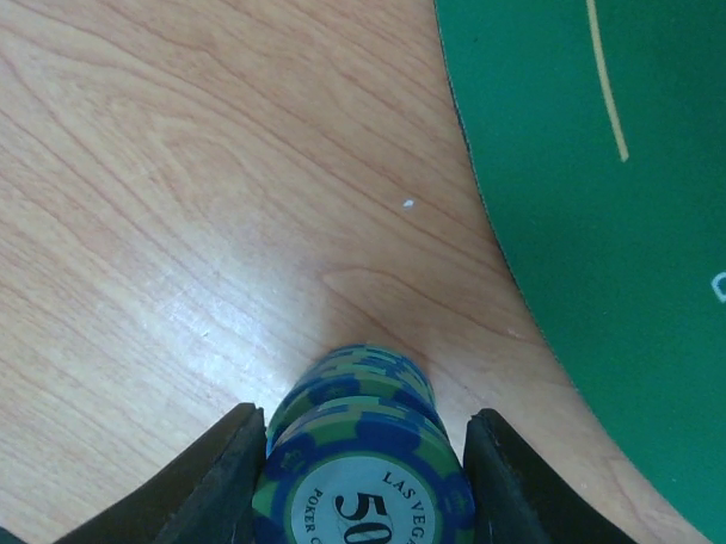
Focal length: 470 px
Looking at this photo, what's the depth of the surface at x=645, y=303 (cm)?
12.1
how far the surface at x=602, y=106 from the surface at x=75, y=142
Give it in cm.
13.7
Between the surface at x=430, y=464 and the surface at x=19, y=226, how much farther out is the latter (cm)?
4.9
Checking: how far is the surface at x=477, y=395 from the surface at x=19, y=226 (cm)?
13.6
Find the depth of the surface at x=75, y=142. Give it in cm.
12.5
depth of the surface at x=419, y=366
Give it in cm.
12.9
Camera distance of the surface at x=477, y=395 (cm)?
13.0
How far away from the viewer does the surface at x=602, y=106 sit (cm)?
11.4
